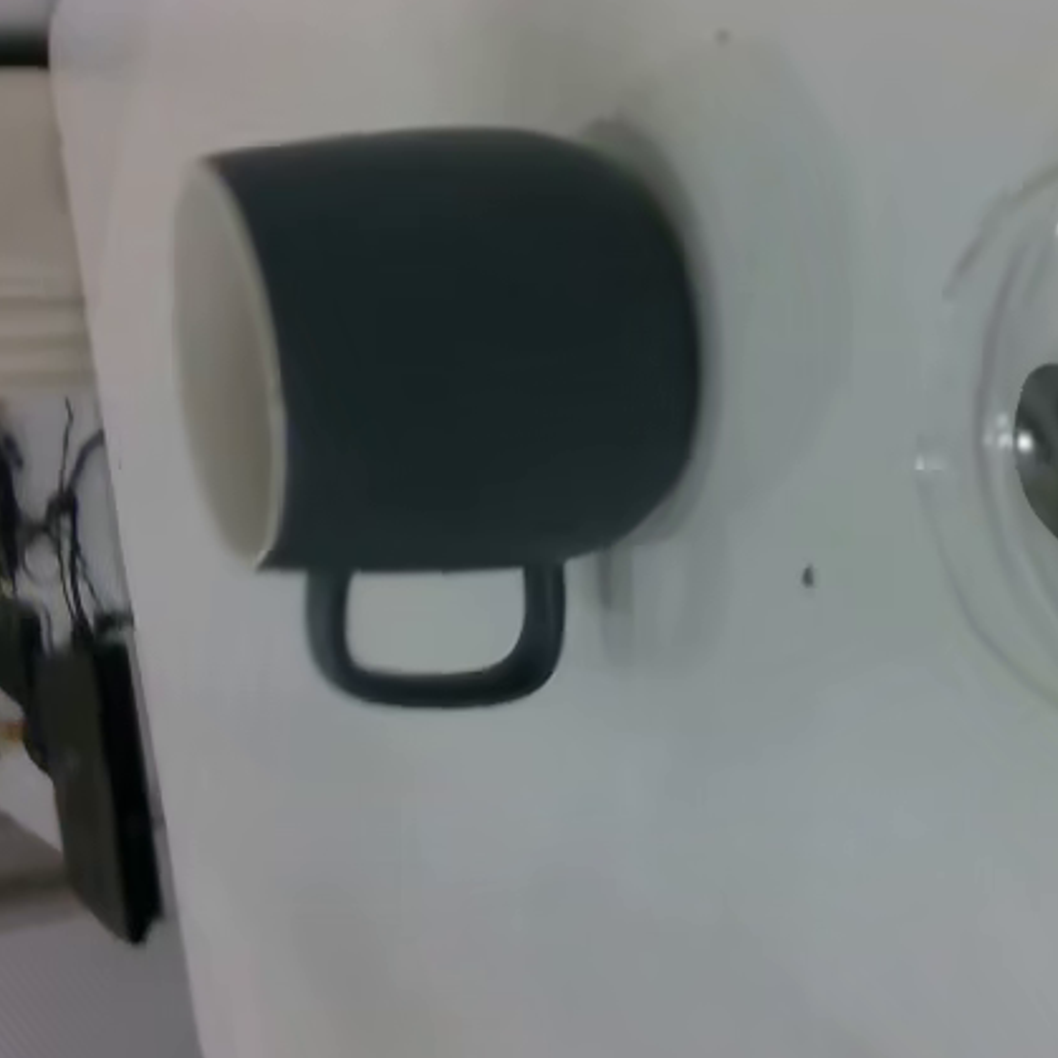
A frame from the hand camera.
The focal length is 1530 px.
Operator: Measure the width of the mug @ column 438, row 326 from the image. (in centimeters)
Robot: That'd be about 10.8 centimeters.
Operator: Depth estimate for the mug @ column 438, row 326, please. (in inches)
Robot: I'd estimate 11.1 inches.
